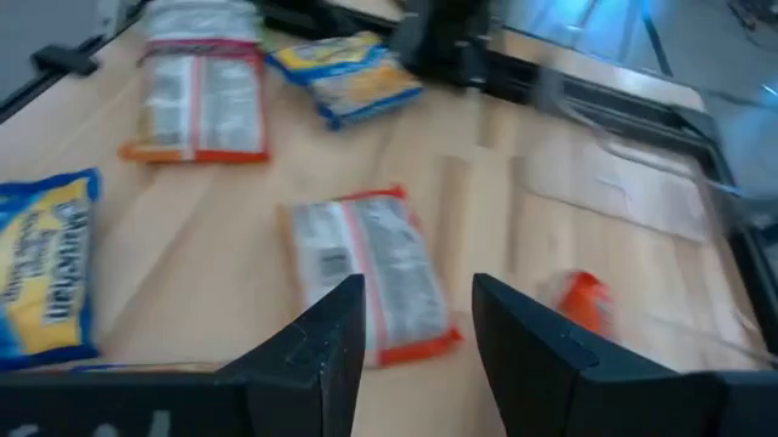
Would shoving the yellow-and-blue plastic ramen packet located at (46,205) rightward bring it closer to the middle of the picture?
yes
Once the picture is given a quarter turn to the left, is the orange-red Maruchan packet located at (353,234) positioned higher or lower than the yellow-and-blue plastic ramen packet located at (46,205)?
higher
